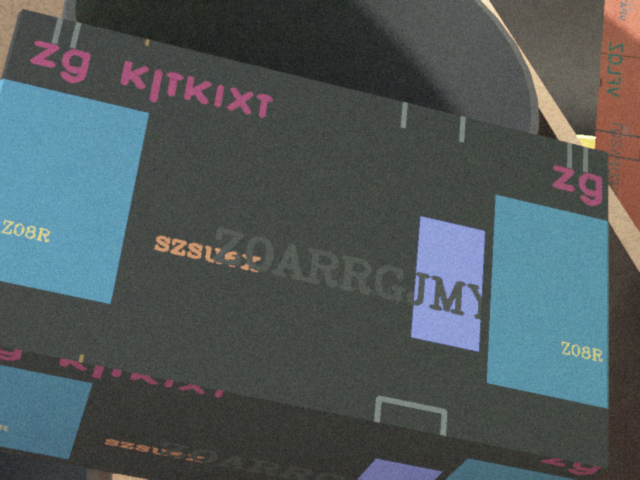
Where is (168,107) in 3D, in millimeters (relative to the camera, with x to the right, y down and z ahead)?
(-37, -32, 335)

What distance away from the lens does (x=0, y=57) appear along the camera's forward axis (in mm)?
762

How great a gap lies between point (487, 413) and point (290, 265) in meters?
0.057

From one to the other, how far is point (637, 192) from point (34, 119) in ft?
1.144

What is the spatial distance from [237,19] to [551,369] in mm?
285

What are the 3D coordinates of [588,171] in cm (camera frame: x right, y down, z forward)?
(7.0, -1.8, 35.9)

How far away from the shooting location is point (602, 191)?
1.172 feet

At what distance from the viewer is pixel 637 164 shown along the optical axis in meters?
0.600

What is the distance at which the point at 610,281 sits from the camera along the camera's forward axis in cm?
43.0

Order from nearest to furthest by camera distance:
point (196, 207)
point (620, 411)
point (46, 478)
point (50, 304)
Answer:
point (50, 304) → point (196, 207) → point (620, 411) → point (46, 478)

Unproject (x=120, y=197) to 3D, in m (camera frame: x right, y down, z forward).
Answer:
(-0.046, -0.010, 0.320)

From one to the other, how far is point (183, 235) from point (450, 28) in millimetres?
251

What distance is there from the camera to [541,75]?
0.983 meters

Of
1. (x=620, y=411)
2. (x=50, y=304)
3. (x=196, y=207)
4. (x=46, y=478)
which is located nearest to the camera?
(x=50, y=304)

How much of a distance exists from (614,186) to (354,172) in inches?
11.64

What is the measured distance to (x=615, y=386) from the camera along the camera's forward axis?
16.90 inches

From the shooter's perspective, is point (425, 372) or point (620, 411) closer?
point (425, 372)

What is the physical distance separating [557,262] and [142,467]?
11.7 centimetres

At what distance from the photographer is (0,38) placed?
758mm

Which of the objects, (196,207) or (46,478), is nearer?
(196,207)

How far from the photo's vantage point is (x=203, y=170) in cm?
32.9

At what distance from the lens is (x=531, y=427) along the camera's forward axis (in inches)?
12.59
